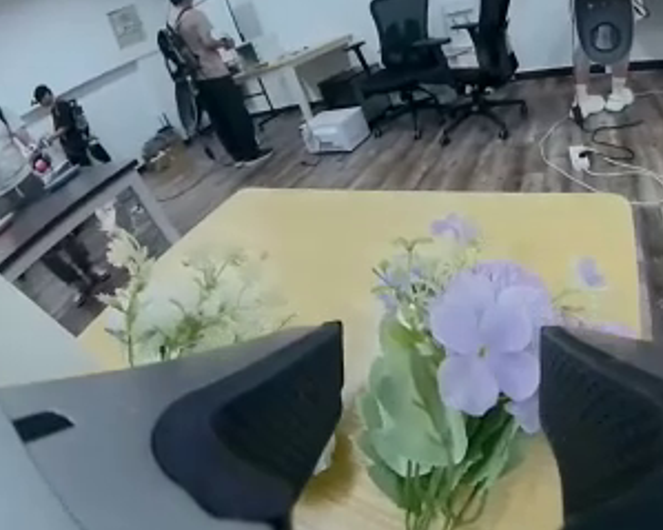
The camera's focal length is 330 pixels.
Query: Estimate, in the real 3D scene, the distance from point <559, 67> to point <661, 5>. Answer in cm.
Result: ~106.1cm
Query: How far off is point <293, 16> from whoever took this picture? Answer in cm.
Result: Around 331.1cm.
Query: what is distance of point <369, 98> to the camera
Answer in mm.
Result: Close to 2696mm.
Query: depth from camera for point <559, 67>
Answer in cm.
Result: Depth: 213.8cm.
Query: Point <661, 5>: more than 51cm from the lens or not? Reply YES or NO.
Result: YES.
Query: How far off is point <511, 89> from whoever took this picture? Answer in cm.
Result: Estimated at 229.6cm.
